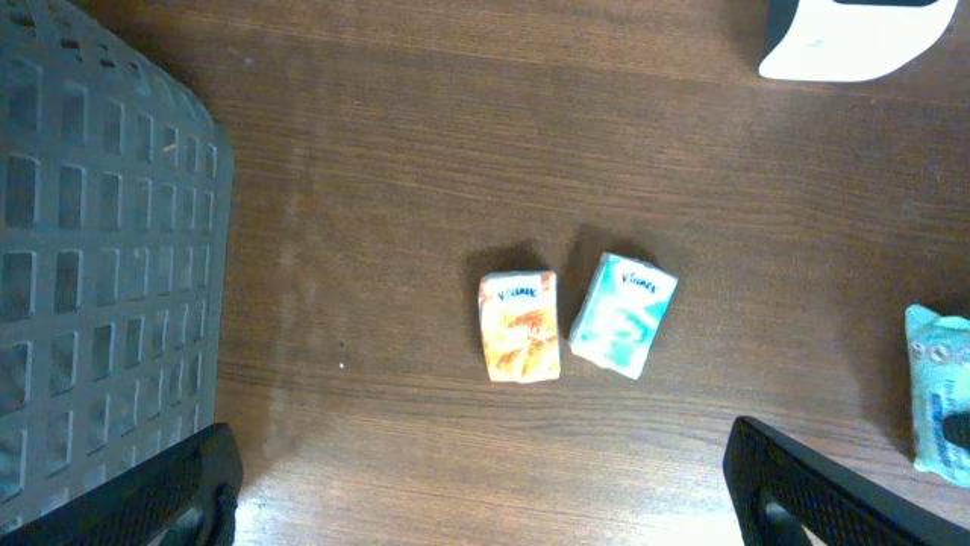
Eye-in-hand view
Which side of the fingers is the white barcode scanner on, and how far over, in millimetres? right: 222
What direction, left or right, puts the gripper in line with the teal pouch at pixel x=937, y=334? right
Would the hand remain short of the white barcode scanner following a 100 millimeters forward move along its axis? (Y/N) Y
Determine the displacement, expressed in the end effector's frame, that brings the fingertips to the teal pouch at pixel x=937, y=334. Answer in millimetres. right: 317; down: 116; forward: 219
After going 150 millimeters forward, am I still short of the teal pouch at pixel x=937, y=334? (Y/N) Y
